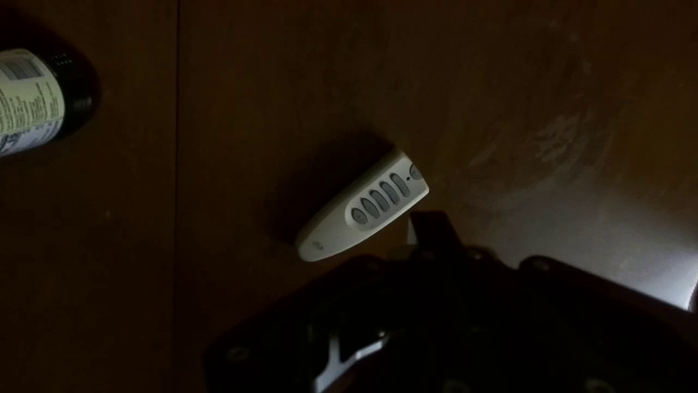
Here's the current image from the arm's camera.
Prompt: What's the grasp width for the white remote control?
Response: Roughly 5.0 cm.

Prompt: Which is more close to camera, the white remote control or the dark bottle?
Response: The dark bottle.

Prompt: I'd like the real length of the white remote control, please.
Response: Roughly 13.7 cm.

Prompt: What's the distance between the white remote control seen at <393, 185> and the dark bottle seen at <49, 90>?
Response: Roughly 25.4 cm.

